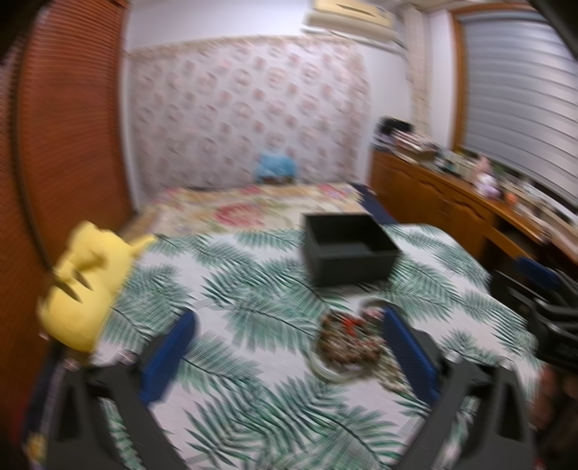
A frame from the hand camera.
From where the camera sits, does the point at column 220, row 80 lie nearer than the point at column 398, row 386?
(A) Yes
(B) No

B

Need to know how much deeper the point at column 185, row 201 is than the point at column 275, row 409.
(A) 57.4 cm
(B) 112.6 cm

B

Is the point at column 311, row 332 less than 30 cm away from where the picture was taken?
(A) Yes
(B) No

A

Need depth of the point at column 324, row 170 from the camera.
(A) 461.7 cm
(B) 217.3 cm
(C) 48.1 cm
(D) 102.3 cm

B

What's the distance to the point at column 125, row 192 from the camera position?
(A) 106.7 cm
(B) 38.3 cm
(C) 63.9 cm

A

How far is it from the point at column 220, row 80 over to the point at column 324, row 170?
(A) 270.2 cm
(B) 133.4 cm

B

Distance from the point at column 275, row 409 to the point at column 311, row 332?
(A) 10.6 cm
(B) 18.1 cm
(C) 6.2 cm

A

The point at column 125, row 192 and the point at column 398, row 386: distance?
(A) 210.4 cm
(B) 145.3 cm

B

